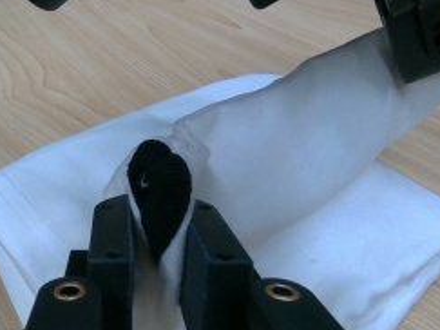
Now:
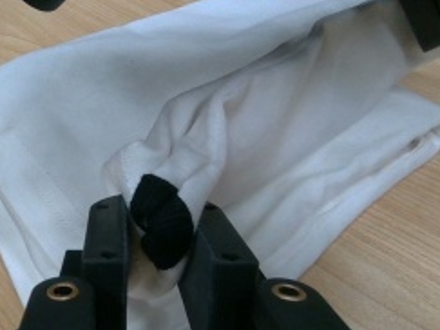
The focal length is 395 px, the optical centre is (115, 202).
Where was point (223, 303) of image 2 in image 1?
on the gripper
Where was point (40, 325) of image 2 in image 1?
on the gripper
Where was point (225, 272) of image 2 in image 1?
on the gripper
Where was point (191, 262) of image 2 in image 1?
on the gripper
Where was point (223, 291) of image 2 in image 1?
on the gripper
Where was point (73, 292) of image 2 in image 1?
on the gripper
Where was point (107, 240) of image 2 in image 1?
on the gripper
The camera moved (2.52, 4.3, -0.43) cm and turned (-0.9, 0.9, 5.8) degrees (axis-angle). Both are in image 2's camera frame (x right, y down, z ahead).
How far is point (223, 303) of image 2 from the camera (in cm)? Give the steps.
Same point in image 1: it moves with the camera, so can't triangulate
Estimated depth ≈ 7.2 cm
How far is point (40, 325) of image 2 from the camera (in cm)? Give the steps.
Same point in image 1: it moves with the camera, so can't triangulate
Estimated depth ≈ 6.0 cm
